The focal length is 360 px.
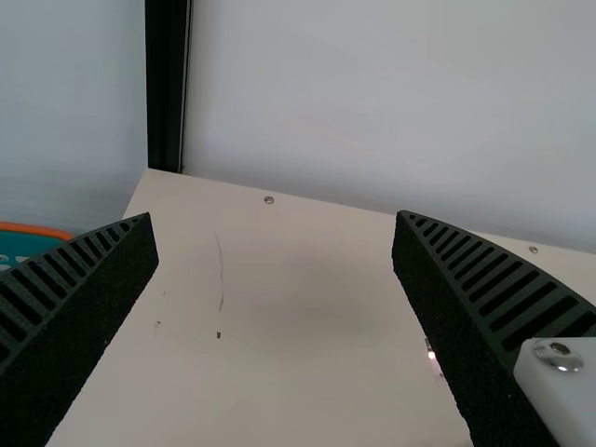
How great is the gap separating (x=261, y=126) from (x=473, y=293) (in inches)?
17.49

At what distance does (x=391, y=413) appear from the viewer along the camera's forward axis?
0.348 metres

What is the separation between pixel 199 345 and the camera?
343 mm

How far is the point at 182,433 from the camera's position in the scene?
0.290 metres

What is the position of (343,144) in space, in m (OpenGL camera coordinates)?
(0.065, 0.105, -0.521)

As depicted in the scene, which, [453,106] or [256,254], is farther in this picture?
[453,106]

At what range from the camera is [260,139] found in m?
0.509

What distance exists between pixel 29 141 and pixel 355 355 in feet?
1.721

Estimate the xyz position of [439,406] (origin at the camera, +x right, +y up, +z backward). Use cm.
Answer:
(14.3, -19.2, -36.6)

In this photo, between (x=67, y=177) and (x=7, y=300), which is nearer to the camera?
(x=7, y=300)

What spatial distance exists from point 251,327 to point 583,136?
53.9 centimetres

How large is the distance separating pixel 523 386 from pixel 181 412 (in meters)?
0.305

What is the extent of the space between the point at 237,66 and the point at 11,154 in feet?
1.202

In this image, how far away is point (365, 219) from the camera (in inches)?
21.15

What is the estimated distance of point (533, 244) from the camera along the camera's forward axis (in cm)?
61.1

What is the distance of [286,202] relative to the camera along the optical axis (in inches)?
20.33

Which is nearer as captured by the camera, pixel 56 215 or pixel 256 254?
pixel 256 254

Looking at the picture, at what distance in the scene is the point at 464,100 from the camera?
18.83 inches

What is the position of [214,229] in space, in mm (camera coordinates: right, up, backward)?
(-102, -14, -446)

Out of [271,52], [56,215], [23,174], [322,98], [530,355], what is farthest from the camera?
[56,215]

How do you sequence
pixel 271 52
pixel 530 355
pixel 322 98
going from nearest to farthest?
pixel 530 355 → pixel 271 52 → pixel 322 98

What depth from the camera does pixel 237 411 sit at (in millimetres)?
312

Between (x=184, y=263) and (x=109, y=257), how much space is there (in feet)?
1.014
